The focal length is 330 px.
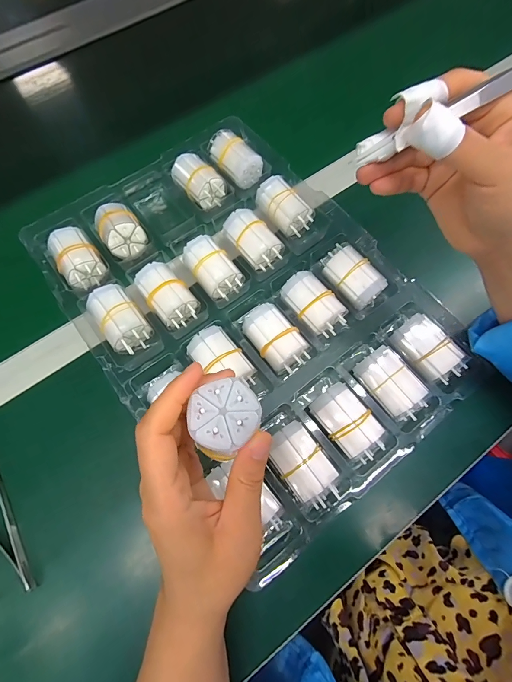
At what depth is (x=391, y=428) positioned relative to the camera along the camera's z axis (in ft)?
0.92

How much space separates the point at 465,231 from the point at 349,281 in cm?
10.7

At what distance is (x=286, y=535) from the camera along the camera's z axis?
272mm

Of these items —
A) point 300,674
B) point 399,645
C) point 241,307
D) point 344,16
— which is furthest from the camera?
point 344,16

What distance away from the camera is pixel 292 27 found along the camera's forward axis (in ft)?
4.79

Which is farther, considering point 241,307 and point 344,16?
point 344,16

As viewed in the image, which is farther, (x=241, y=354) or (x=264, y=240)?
(x=264, y=240)

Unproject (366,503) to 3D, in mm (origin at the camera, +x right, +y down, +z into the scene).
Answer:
(141, 208, 423)

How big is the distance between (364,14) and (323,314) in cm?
190.1

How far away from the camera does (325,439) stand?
0.28m

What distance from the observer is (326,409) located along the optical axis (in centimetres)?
27.5

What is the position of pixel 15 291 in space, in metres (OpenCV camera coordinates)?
(-0.335, -0.070, 0.461)

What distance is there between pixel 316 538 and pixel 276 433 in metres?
0.24

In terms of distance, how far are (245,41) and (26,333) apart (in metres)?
1.68

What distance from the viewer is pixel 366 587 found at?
0.869 feet

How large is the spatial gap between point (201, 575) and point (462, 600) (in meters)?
0.18

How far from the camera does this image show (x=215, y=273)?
31.2 centimetres

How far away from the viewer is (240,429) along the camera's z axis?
17.1 centimetres

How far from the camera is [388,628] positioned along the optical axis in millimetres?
228

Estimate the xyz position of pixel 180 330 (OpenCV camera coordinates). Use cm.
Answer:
(-7.6, -1.0, 33.0)

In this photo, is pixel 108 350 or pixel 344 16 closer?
pixel 108 350

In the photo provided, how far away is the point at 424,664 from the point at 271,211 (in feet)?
1.23

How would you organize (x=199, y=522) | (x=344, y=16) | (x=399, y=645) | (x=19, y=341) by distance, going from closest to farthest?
(x=199, y=522), (x=399, y=645), (x=19, y=341), (x=344, y=16)
